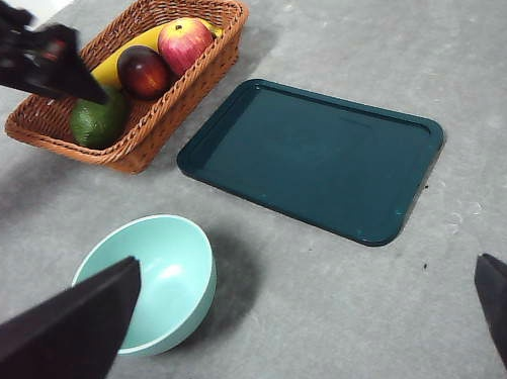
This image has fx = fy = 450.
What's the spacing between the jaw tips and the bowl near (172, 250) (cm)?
~33.2 centimetres
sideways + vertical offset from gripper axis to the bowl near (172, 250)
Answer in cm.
left by 12.6 centimetres; down by 16.0 centimetres
